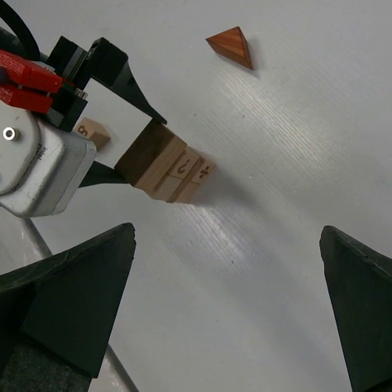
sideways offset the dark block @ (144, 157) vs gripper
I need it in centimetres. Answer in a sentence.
The left-right offset of the dark block @ (144, 157) with respect to the end effector is 7.9 centimetres to the left.
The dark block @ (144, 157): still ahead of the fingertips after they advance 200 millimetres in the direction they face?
No.
